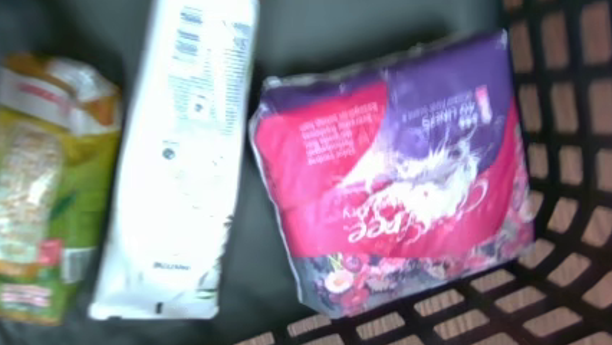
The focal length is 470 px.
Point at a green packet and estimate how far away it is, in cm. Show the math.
Position in the image: (35, 230)
Endpoints: (16, 320), (67, 59)
Size in the image = sqrt((67 - 16)^2 + (320 - 59)^2) = 266 px
Actual size: about 13.7 cm
Depth = focal length * actual size / size in the image = 470 * 13.7 / 266 = 24.2 cm
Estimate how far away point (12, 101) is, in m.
0.214
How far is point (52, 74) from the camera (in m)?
0.222
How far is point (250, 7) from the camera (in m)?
0.222
